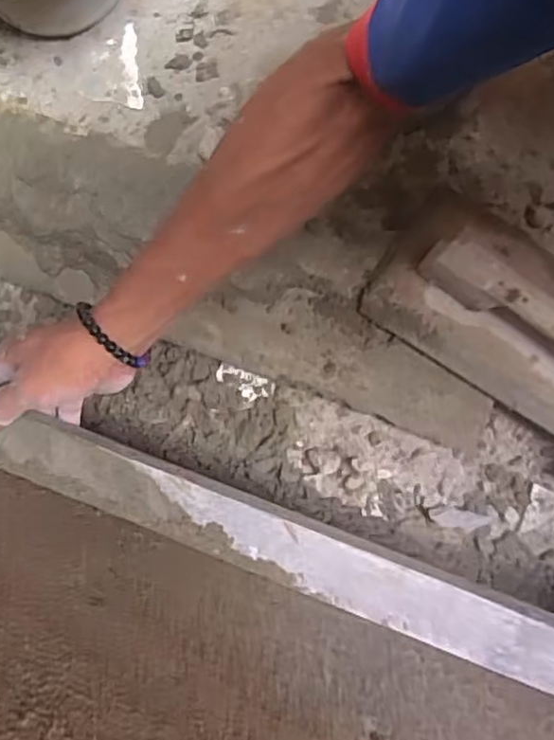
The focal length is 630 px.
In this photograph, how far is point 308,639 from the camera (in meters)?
0.374

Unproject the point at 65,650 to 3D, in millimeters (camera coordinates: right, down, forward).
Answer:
(-81, 101, 244)

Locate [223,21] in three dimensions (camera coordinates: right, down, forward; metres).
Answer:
(-0.059, -0.385, 0.634)

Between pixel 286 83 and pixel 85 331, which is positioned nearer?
pixel 286 83

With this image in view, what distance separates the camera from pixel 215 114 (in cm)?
63.5

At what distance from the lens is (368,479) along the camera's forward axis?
26.56 inches

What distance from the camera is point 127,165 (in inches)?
22.88

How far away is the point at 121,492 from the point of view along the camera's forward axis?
17.07 inches

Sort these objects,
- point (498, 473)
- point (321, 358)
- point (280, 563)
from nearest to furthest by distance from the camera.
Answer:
point (280, 563)
point (321, 358)
point (498, 473)

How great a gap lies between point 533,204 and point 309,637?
0.507 meters

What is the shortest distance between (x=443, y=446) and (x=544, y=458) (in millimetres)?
106

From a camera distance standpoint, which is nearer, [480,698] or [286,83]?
[286,83]

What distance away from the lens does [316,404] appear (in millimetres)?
659

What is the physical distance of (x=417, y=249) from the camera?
0.628 meters

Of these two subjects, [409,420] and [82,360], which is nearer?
[82,360]

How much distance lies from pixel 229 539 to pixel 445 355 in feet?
0.956

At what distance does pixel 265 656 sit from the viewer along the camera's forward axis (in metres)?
0.324

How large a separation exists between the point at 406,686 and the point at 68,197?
0.468 m

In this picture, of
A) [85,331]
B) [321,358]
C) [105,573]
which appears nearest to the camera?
[105,573]

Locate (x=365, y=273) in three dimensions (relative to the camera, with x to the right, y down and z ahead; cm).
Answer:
(8.0, -10.2, 63.2)

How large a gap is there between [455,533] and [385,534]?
0.245ft

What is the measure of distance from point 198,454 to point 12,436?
0.826 feet

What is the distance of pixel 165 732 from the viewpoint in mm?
226
